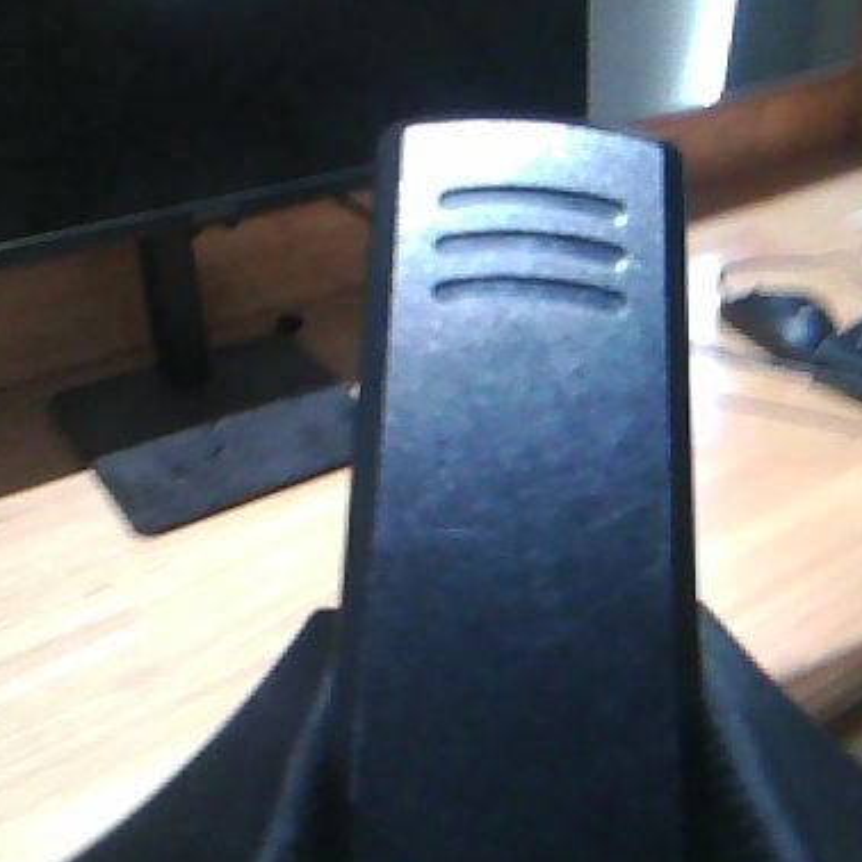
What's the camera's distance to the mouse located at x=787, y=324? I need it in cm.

About 79.0 centimetres

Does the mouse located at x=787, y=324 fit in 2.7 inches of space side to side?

Yep

